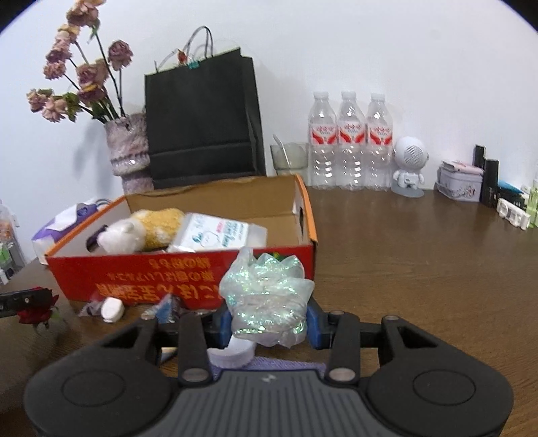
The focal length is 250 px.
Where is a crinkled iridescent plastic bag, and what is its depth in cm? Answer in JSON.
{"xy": [266, 296], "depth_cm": 12.9}
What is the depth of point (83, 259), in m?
0.212
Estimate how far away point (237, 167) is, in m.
0.493
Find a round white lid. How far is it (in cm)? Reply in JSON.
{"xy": [232, 355], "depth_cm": 16.3}
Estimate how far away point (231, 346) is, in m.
0.170
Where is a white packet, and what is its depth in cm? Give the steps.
Pixel: (215, 235)
Opposite edges: (177, 232), (267, 232)
Apparent size = 267 - 177 = 90 px
Actual size ≈ 8.6 cm
Distance from the camera = focal length * actual size / apparent size = 250 * 8.6 / 90 = 23.9 cm
